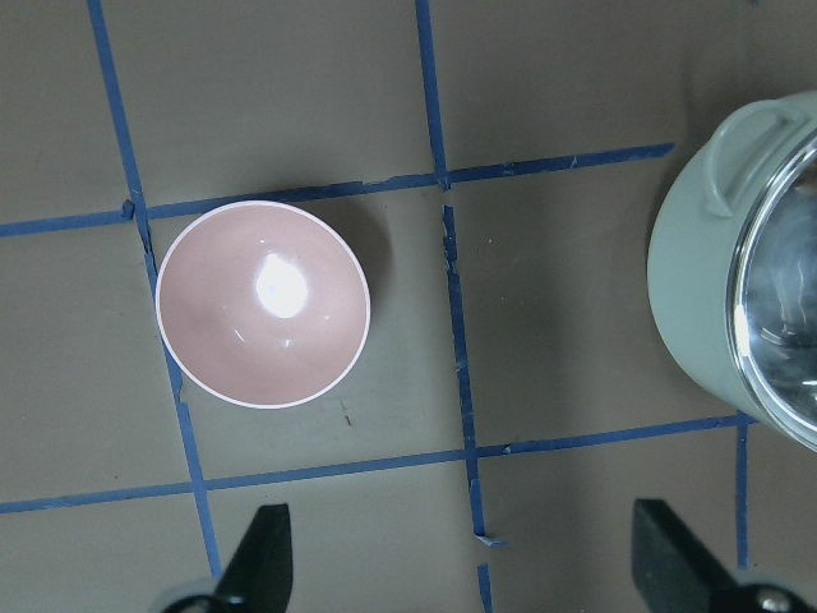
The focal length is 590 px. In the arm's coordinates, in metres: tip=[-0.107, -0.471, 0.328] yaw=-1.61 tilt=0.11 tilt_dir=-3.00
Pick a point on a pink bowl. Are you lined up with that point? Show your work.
Pink bowl: at (264, 309)
Where the gripper would land: (418, 293)
Error right in the image ≈ -0.124 m
Error up in the image ≈ -0.010 m
Image right, in the arm's axes = (cos(yaw), sin(yaw)) = (cos(-1.61), sin(-1.61)) = (-0.039, -0.999)
Image up, in the arm's axes = (-sin(yaw), cos(yaw)) = (0.999, -0.039)
Move = error right · image right + error up · image up = -0.124 · (-0.039, -0.999) + (-0.010) · (0.999, -0.039) = (-0.005, 0.124) m
Goal = tip + move = (-0.107, -0.471) + (-0.005, 0.124) = (-0.112, -0.347) m
Length of the move = √((-0.005)² + 0.124²) = 0.124 m
Lined up (within 0.02 m)? 0.124 ≥ 0.02, so no
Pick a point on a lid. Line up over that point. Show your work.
Lid: at (775, 271)
Where the gripper would land: (418, 293)
Error right in the image ≈ 0.263 m
Error up in the image ≈ 0.021 m
Image right, in the arm's axes = (cos(yaw), sin(yaw)) = (cos(-1.61), sin(-1.61)) = (-0.039, -0.999)
Image up, in the arm's axes = (-sin(yaw), cos(yaw)) = (0.999, -0.039)
Move = error right · image right + error up · image up = 0.263 · (-0.039, -0.999) + 0.021 · (0.999, -0.039) = (0.011, -0.264) m
Goal = tip + move = (-0.107, -0.471) + (0.011, -0.264) = (-0.096, -0.735) m
Length of the move = √(0.011² + (-0.264)²) = 0.264 m
Lined up before the move (within 0.02 m)? 0.264 ≥ 0.02, so no
